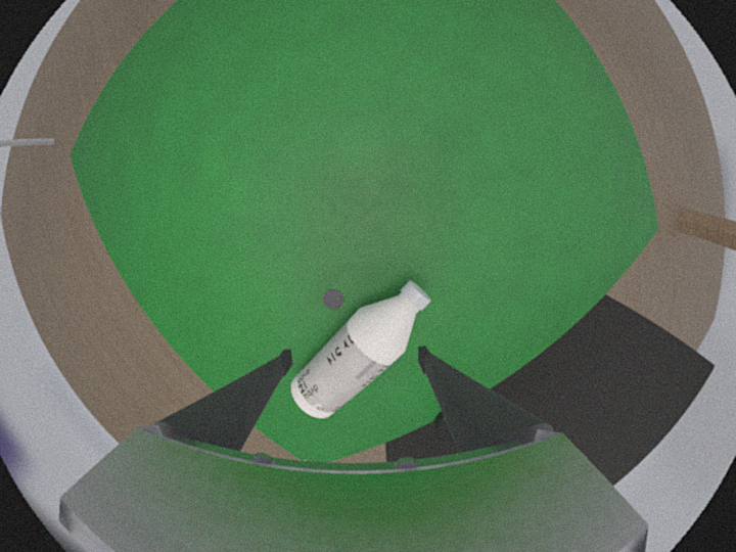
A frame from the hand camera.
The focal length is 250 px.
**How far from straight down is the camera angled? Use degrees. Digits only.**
18

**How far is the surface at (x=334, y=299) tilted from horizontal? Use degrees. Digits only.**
0

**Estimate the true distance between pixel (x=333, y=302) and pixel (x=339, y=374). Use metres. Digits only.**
0.085

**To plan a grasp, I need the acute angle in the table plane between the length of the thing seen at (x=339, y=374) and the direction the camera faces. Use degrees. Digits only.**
40

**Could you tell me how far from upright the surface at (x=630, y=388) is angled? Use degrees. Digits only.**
0

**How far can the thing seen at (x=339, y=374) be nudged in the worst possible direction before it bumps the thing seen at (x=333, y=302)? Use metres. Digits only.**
0.021

